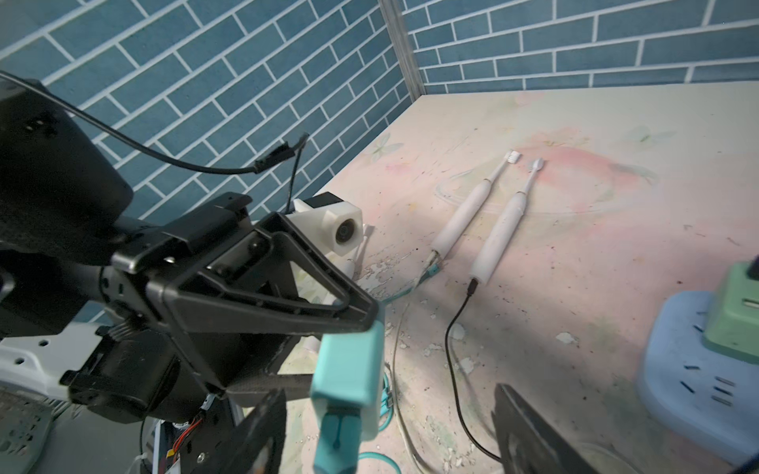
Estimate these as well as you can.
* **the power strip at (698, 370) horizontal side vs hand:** right
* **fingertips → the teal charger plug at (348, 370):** 21 millimeters
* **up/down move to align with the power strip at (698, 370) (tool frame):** 61 millimeters down
